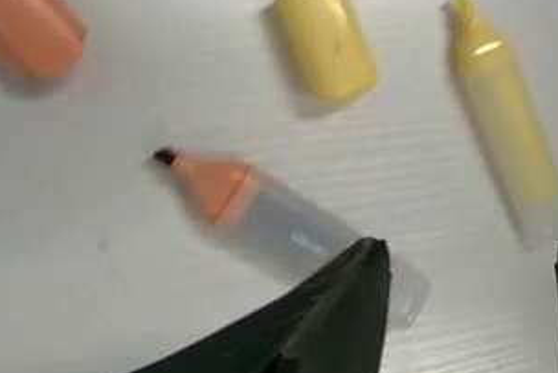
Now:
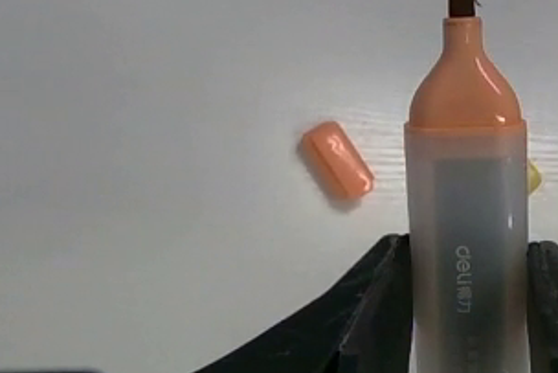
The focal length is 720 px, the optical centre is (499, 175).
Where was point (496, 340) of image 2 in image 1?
moved
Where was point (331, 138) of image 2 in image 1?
out of view
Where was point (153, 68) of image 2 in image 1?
out of view
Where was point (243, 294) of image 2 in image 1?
out of view
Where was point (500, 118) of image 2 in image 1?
moved
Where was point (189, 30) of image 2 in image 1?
out of view
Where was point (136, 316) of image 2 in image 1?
out of view
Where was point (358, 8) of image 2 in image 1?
out of view
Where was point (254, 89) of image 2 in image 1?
out of view
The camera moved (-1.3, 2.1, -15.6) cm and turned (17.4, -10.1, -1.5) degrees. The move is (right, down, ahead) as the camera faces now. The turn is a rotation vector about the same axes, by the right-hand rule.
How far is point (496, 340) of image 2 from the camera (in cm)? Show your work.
In image 1: it moved, so can't triangulate
Depth by eye ≈ 14.4 cm
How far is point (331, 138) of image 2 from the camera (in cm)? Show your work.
In image 1: out of view, so can't triangulate
Depth by eye ≈ 36.9 cm
